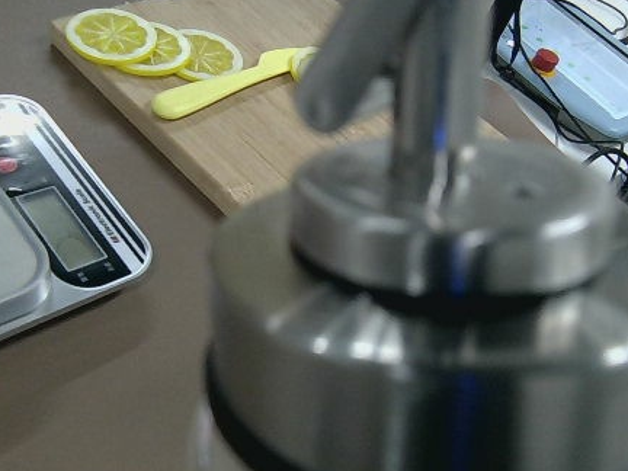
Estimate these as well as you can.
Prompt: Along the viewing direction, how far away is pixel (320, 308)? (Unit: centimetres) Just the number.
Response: 24.0

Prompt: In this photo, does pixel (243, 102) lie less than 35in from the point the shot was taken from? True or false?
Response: true

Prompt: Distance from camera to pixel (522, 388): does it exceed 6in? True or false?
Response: true

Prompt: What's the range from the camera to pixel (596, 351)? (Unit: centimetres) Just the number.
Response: 26.0

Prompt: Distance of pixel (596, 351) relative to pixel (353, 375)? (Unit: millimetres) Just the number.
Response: 106

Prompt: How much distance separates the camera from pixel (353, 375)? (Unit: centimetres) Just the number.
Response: 22.1

